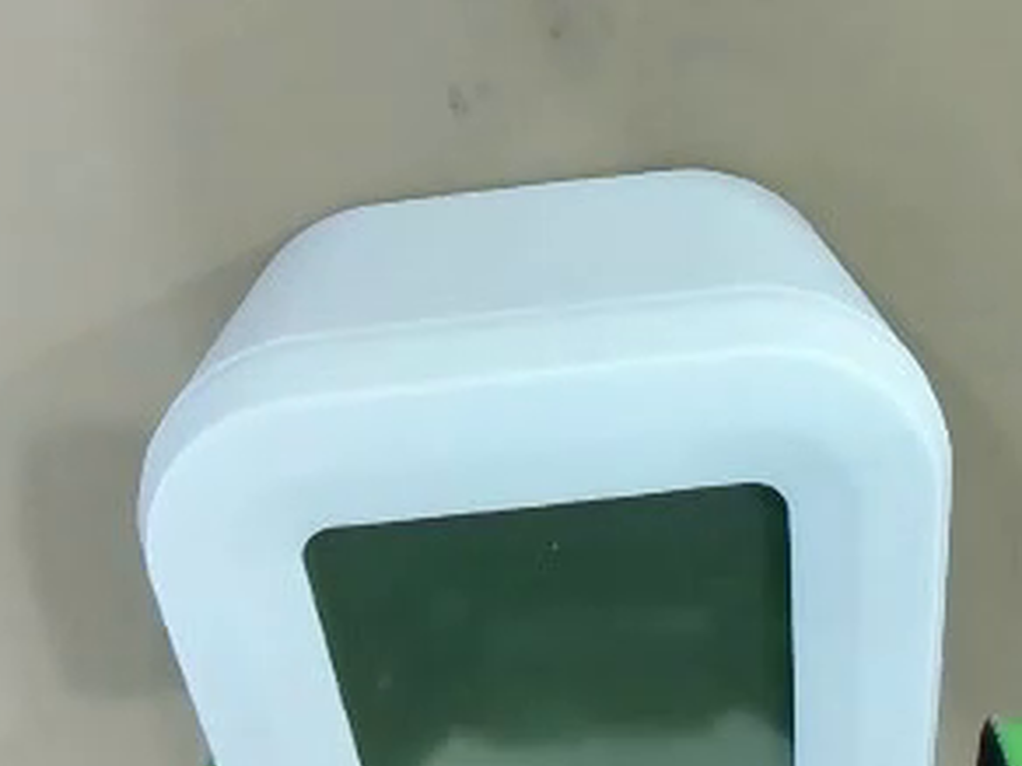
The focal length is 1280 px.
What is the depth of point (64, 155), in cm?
13.1
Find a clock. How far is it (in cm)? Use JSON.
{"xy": [547, 582], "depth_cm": 10.5}
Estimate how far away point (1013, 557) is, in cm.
16.5
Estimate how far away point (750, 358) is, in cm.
9.7
